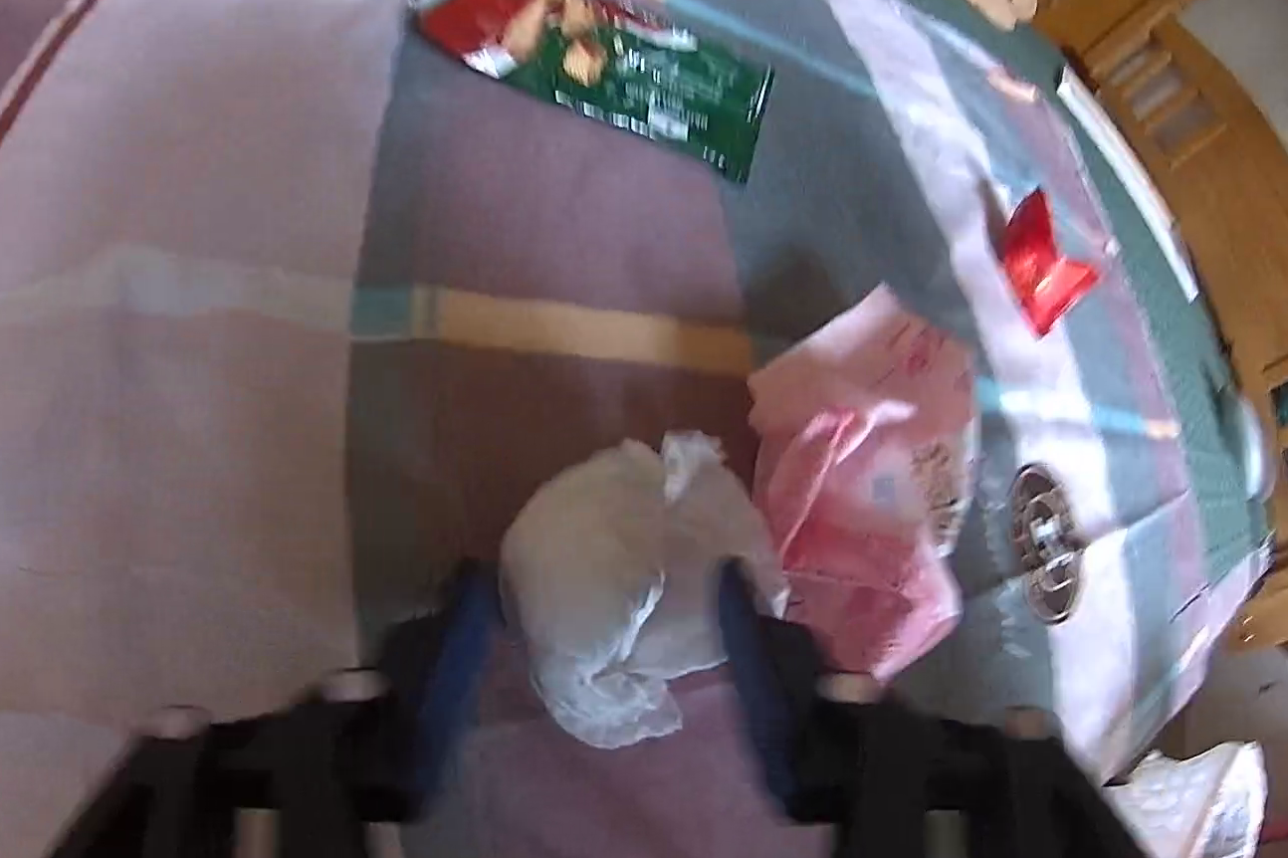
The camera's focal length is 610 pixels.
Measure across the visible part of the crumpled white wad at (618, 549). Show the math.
Physical size ≈ 4.7 cm
Edges: (574, 465), (686, 675)
Size in the image = √((686 − 574)² + (675 − 465)²) = 238 px
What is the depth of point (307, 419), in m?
0.128
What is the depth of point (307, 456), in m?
0.125
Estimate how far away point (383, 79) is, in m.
0.170
